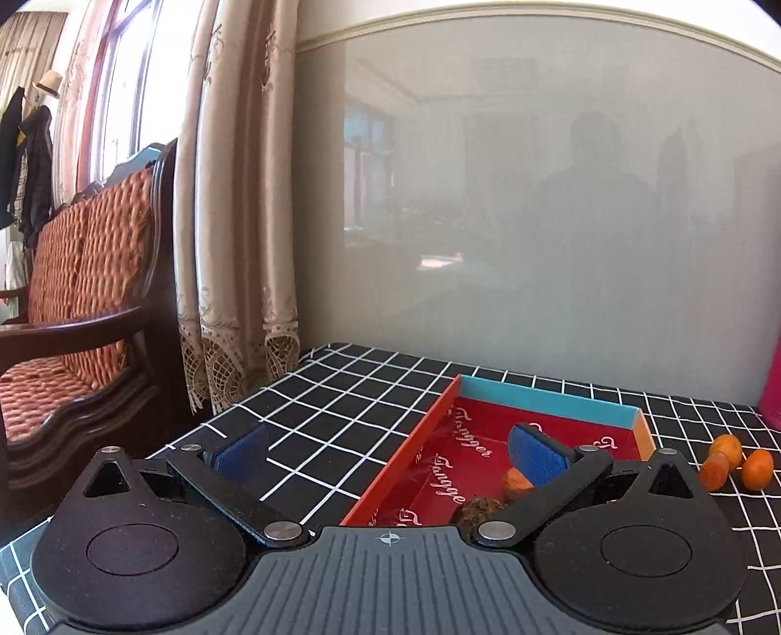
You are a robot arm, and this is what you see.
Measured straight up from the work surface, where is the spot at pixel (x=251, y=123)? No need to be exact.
It's 35cm up.
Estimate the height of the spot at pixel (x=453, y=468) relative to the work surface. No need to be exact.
Its height is 0cm.
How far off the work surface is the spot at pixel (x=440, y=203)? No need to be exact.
Its height is 21cm.
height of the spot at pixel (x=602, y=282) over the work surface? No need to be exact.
It's 13cm up.
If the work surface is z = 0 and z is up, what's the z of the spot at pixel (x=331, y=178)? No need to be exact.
It's 25cm up.
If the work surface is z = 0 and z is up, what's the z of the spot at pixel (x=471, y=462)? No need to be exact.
Its height is 0cm.
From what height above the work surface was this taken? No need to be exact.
The camera is at 19cm.
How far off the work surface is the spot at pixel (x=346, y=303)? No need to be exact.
Its height is 5cm.
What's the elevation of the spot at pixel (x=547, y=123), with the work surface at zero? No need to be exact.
Its height is 34cm.
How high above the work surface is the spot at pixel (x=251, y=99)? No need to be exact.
Its height is 40cm.
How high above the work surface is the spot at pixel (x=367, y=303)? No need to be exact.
Its height is 5cm.
